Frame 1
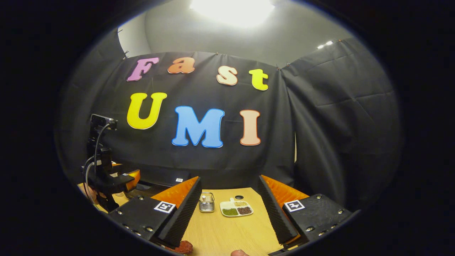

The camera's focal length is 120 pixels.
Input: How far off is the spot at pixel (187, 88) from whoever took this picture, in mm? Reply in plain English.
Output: Looks like 754 mm.
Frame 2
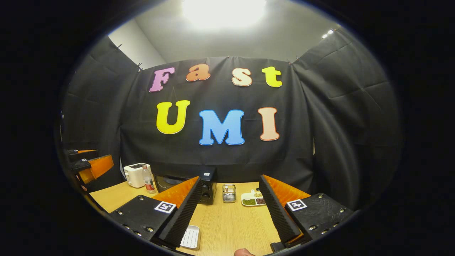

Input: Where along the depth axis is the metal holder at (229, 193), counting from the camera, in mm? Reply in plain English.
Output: Estimated at 526 mm.
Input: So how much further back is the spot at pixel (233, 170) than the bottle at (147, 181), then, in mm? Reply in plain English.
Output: It's 339 mm farther away.
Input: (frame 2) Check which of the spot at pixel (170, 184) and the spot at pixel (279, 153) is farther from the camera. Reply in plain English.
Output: The spot at pixel (279, 153) is the more distant one.
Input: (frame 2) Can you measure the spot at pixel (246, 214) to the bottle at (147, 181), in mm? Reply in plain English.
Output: Somewhere around 560 mm.
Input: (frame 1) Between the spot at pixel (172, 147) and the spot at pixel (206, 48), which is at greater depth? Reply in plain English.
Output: The spot at pixel (206, 48) is deeper.
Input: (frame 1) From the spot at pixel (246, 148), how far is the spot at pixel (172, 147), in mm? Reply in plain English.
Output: Roughly 503 mm.
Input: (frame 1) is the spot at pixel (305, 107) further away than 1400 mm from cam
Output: No.
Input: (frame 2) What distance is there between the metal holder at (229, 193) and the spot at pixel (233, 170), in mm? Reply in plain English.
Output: That's roughly 281 mm.
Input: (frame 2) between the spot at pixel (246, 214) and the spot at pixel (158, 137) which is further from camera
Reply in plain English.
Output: The spot at pixel (158, 137) is the farther one.
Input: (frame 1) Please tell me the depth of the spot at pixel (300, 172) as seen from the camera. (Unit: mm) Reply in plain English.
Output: Looks like 705 mm.
